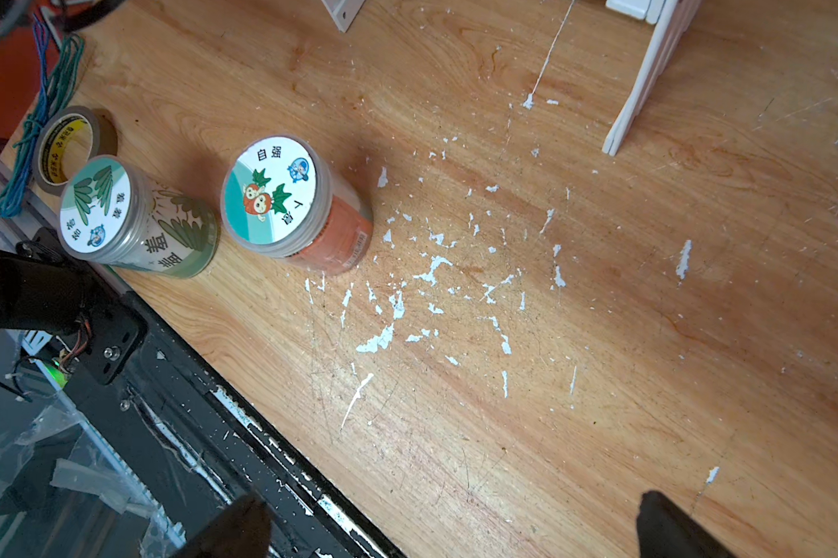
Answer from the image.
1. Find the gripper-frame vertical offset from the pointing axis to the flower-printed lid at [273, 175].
up: 3.8 cm
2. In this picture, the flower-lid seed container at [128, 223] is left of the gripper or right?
left
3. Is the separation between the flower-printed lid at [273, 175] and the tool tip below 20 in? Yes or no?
yes
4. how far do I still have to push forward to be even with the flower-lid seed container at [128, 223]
23.2 cm
